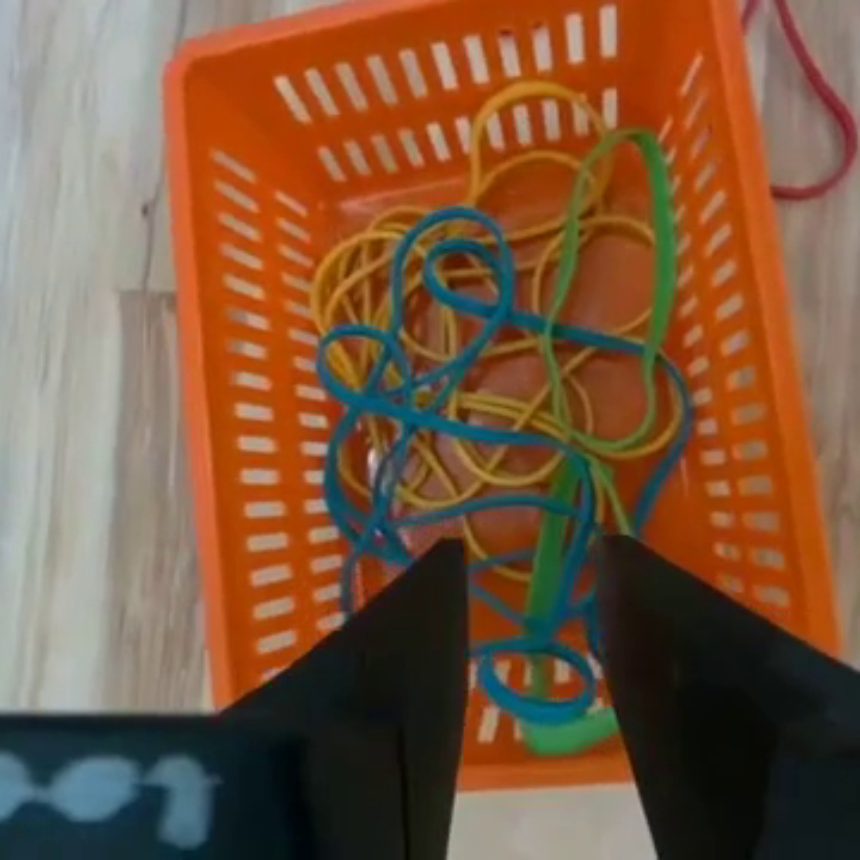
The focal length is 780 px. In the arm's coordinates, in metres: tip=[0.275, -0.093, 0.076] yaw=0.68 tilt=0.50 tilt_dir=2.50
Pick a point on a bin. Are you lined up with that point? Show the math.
Bin: at (488, 409)
Going straight down, the gripper lands at: (555, 559)
Offset right in the image ≈ -0.015 m
Offset up in the image ≈ 0.037 m
Image right, in the arm's axes = (cos(yaw), sin(yaw)) = (cos(0.68), sin(0.68)) = (0.778, 0.629)
Image up, in the arm's axes = (-sin(yaw), cos(yaw)) = (-0.629, 0.778)
Move = offset right × image right + offset up × image up = -0.015 × (0.778, 0.629) + 0.037 × (-0.629, 0.778) = (-0.035, 0.019) m
New position = tip + move = (0.275, -0.093) + (-0.035, 0.019) = (0.240, -0.074) m
Length of the move = √((-0.035)² + 0.019²) = 0.040 m
Lined up (within 0.02 m)? 0.040 ≥ 0.02, so no
